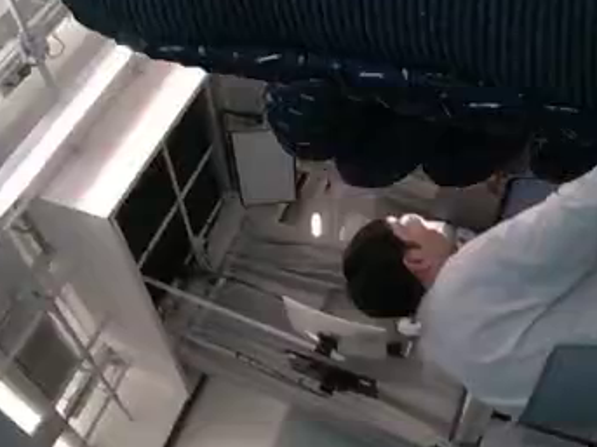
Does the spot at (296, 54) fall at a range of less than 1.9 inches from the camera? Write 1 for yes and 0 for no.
0
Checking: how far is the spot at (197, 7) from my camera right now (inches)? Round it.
The spot at (197, 7) sits about 3 inches away.
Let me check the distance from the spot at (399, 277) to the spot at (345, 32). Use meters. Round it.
They're about 1.19 meters apart.
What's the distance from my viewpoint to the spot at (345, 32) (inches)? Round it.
Close to 3 inches.
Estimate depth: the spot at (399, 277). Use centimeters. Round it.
125 centimeters or so.
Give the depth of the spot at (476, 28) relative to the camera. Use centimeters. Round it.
It's 7 centimeters away.
